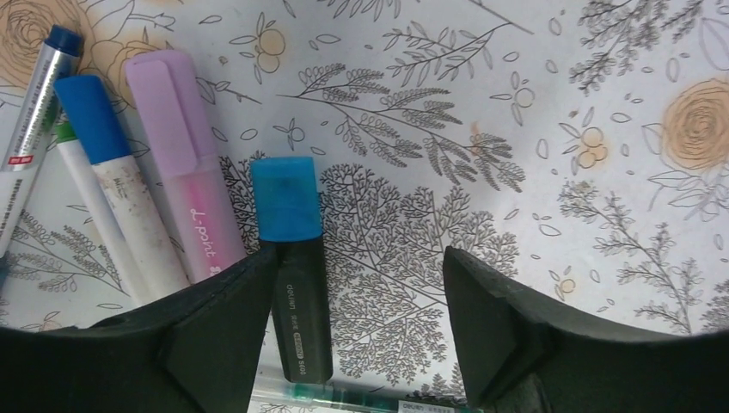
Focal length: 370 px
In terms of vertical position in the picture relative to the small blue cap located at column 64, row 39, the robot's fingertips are further down.
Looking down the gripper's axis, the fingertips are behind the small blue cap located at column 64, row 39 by 5.2 cm.
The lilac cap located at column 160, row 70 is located 10.2 cm from the end effector's fingertips.
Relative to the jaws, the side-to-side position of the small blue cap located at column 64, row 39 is 10.8 cm left.
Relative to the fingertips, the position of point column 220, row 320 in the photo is lower.
